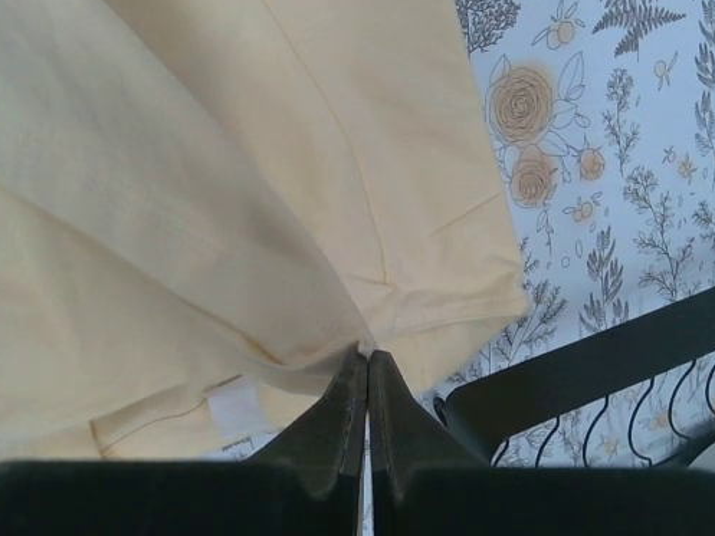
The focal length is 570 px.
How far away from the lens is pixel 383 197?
0.918 feet

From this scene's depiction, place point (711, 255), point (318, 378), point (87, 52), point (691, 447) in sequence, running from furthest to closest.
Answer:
1. point (691, 447)
2. point (711, 255)
3. point (87, 52)
4. point (318, 378)

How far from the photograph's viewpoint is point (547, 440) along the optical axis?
0.332 m

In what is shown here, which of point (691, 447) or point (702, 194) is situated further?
point (691, 447)

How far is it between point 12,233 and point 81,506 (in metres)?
0.233

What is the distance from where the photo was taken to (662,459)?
38.8cm

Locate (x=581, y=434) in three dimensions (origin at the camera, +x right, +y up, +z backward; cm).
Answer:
(15.0, -11.2, -36.8)

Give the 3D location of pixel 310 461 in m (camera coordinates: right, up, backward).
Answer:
(-0.006, -0.027, -0.076)

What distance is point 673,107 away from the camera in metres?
0.324

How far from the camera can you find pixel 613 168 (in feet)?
1.061

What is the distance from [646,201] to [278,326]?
25.4 centimetres

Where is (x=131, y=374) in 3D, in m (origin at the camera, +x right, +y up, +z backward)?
(-0.100, -0.047, -0.250)

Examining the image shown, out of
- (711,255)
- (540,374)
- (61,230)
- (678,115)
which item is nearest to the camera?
(61,230)

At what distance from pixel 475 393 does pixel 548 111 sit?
155 millimetres

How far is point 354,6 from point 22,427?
23.5 centimetres

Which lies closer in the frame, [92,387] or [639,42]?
[92,387]

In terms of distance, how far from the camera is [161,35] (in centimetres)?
23.5

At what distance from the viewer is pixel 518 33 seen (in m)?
0.286

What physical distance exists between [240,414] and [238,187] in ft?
0.402

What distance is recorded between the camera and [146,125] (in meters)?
0.205

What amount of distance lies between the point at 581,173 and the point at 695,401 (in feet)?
0.636

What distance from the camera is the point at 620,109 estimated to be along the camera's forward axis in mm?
315

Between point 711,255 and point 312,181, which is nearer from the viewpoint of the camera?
point 312,181
